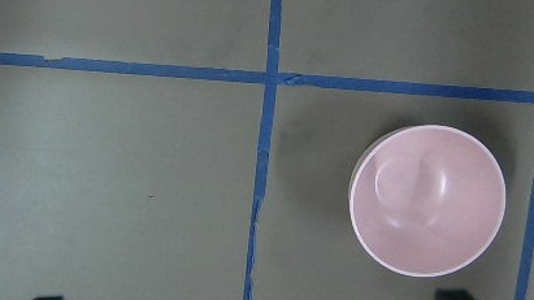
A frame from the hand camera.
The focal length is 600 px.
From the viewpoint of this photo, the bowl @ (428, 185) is 51.0 cm away.
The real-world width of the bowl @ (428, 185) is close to 12.0 cm.
